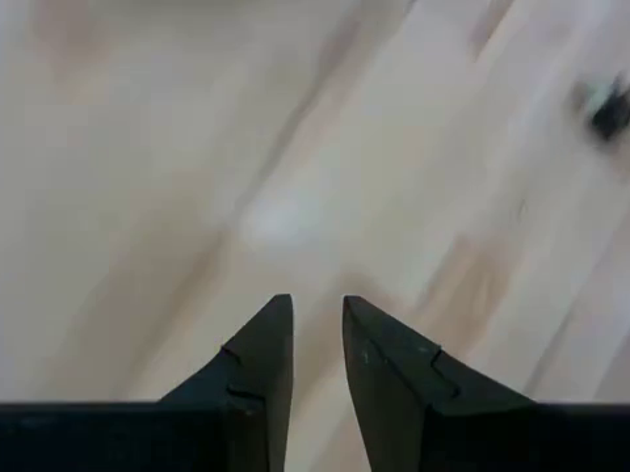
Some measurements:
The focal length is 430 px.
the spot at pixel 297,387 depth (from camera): 20 cm
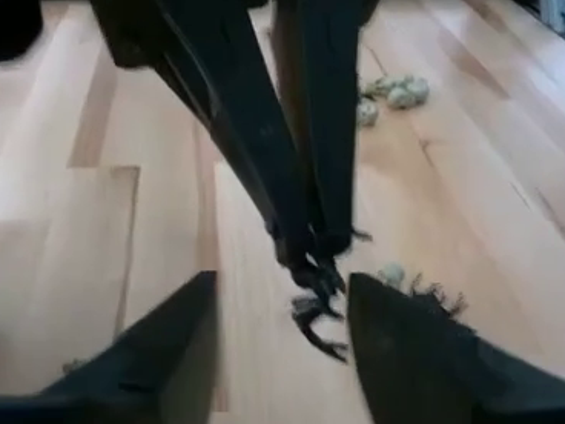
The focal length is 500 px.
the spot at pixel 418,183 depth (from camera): 29 cm
